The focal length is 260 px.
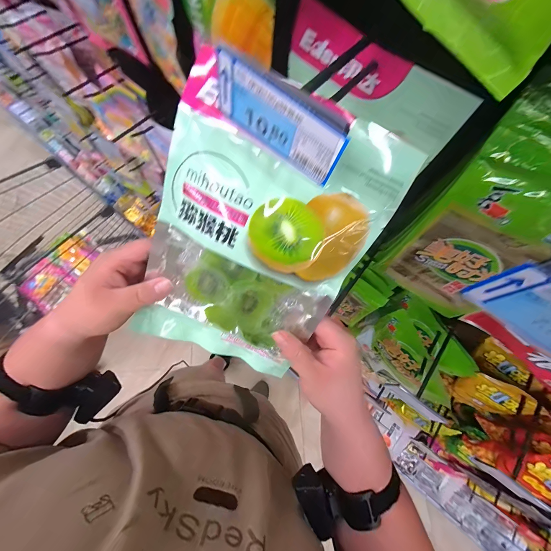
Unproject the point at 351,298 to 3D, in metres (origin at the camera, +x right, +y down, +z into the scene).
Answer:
(0.162, 0.050, 0.550)

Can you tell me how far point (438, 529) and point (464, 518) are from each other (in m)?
0.235

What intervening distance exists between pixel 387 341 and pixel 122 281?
0.457 meters

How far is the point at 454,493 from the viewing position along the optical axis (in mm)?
1094

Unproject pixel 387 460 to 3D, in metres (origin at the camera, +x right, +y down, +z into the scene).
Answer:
(0.125, 0.208, 0.288)

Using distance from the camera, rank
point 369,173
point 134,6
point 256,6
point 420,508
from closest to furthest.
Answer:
point 369,173
point 256,6
point 134,6
point 420,508

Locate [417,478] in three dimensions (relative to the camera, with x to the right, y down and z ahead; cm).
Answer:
(62.7, 89.7, 113.2)

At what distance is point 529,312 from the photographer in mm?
122

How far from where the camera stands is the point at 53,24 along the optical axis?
2.219 ft

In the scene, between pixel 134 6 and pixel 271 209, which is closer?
pixel 271 209

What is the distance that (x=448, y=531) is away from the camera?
119.1 centimetres

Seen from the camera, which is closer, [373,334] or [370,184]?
[370,184]

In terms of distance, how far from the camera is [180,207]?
22.2cm

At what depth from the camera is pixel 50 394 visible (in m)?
0.287

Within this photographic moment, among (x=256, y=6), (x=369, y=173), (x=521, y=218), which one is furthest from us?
(x=256, y=6)

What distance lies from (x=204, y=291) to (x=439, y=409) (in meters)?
0.764

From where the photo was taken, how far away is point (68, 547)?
173 mm

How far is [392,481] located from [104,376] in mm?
358

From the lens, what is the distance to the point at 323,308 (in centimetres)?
25.1

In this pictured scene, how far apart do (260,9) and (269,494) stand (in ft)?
1.694

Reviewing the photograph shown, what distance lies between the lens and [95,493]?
0.209 meters

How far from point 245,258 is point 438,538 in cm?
179.4
